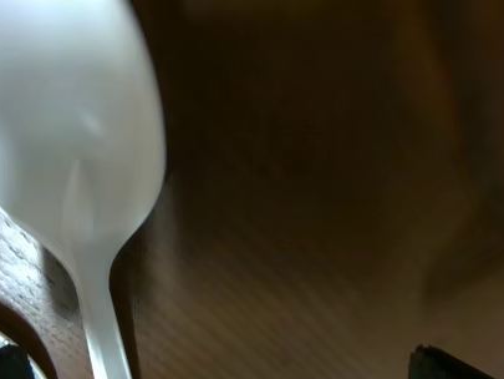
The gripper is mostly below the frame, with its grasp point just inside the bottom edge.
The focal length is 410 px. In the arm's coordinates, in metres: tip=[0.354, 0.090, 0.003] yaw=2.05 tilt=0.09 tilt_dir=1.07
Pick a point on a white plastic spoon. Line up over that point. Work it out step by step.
White plastic spoon: at (36, 64)
Going straight down, the gripper lands at: (209, 321)
Gap right in the image ≈ -0.031 m
Gap up in the image ≈ 0.066 m
Image right, in the arm's axes = (cos(yaw), sin(yaw)) = (cos(2.05), sin(2.05)) = (-0.461, 0.887)
Image up, in the arm's axes = (-sin(yaw), cos(yaw)) = (-0.887, -0.461)
Move = gap right × image right + gap up × image up = -0.031 × (-0.461, 0.887) + 0.066 × (-0.887, -0.461) = (-0.044, -0.058) m
Target = tip + move = (0.354, 0.090) + (-0.044, -0.058) = (0.310, 0.032) m
Distance to move = √((-0.044)² + (-0.058)²) = 0.073 m
Already lined up (within 0.02 m)? 0.073 ≥ 0.02, so no
